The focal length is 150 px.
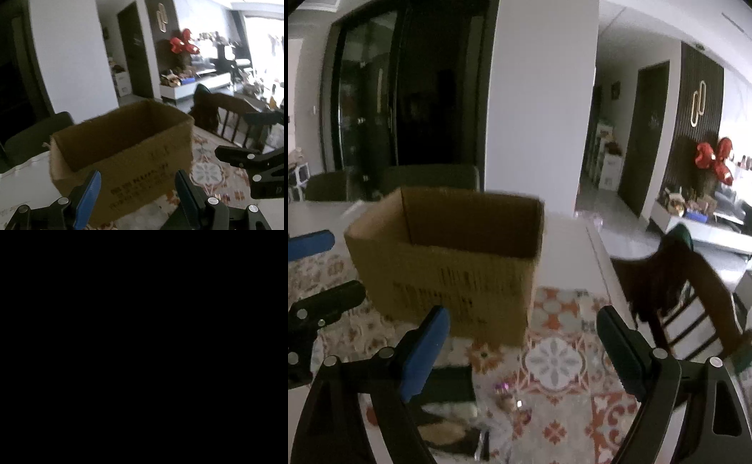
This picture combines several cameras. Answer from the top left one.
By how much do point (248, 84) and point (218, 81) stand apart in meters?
1.348

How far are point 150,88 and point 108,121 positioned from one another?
8.910 ft

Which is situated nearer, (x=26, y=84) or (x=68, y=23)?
(x=68, y=23)

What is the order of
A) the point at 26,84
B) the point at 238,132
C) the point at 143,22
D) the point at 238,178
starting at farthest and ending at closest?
the point at 143,22 > the point at 238,132 > the point at 26,84 > the point at 238,178

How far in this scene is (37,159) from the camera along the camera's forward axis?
0.449 m

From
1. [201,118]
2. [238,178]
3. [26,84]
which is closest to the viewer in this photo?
[238,178]

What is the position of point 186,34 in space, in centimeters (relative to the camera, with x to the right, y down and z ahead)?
(85.2, -157.7, 243.0)

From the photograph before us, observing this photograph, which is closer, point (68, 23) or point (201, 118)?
point (201, 118)

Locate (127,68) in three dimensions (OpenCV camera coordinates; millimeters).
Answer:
(-330, -1140, 3437)

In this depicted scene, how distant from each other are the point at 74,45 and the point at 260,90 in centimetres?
231.1

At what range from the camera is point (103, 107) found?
54.91 inches

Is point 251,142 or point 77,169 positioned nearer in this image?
point 77,169

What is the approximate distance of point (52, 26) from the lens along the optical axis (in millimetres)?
913

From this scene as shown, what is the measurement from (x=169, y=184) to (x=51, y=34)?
1.342m

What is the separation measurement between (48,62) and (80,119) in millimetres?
614

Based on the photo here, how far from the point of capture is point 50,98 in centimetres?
109.3

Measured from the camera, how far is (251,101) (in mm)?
1485

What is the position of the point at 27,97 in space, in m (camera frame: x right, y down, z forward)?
(-1.087, -0.215, 1.104)

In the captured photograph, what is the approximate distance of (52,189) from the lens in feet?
1.020

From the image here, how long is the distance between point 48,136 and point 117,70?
3.339 m

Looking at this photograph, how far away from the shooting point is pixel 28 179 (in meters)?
0.352

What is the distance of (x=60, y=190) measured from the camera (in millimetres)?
151

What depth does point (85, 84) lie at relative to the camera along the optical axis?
1.237 m
